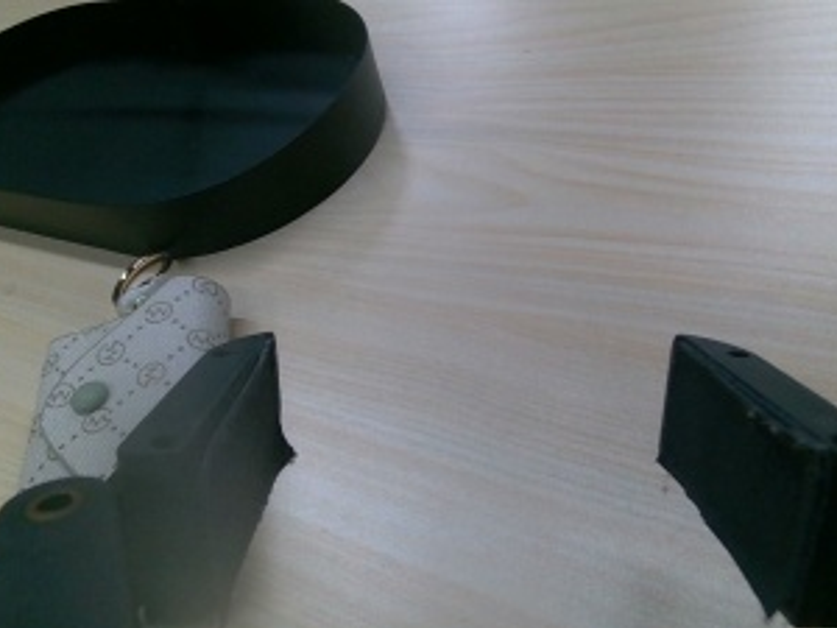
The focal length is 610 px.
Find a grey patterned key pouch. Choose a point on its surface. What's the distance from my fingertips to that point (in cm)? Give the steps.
Where the fingertips would meet: pixel (465, 369), depth ≈ 11.2 cm
Grey patterned key pouch: pixel (115, 364), depth ≈ 17.9 cm
Ahead = object depth − fingertip depth = 17.9 − 11.2 = 6.7 cm
Right of the fingertips ≈ -9.8 cm
Down from the fingertips ≈ 0.2 cm
Distance = √(ahead² + right² + down²) = √(6.7² + (-9.8)² + 0.2²) = 11.9 cm
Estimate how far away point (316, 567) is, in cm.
15.7
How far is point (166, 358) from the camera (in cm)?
17.8
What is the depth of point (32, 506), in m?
0.063
